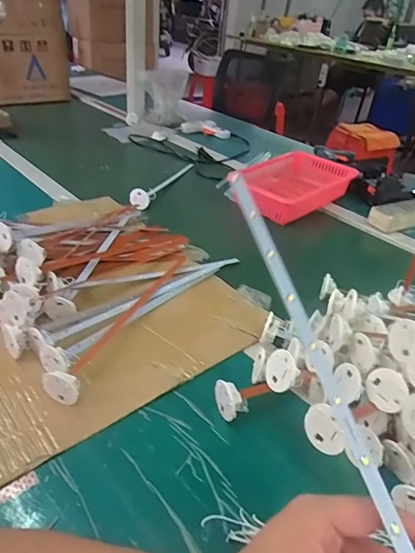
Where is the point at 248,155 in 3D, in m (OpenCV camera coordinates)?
(0.108, -0.324, 1.143)

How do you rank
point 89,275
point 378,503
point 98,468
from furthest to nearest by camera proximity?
point 89,275, point 98,468, point 378,503

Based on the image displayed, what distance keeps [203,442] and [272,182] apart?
68.6 cm

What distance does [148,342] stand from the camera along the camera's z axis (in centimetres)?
50.0

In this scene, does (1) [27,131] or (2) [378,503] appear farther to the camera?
(1) [27,131]

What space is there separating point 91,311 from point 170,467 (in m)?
0.22

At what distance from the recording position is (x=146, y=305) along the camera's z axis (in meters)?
0.55

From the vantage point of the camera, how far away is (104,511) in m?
0.34

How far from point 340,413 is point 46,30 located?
5.081ft

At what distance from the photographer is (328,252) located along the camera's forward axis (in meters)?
0.89

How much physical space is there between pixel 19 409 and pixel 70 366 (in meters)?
0.06

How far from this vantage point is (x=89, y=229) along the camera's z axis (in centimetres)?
65.3

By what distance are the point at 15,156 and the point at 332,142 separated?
7.007ft

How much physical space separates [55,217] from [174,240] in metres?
0.23

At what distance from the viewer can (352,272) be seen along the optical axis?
0.92 metres

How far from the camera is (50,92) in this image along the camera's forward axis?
1.43 m

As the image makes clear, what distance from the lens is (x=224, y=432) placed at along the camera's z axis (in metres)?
0.42

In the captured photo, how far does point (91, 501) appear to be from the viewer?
13.84 inches

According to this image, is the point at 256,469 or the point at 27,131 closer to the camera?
the point at 256,469

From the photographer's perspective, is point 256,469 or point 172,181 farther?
point 172,181

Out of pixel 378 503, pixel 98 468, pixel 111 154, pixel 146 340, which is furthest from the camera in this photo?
pixel 111 154

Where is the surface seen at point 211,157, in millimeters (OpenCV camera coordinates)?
(10, -306, 1101)

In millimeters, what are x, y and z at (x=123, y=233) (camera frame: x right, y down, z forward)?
(-138, -70, 703)
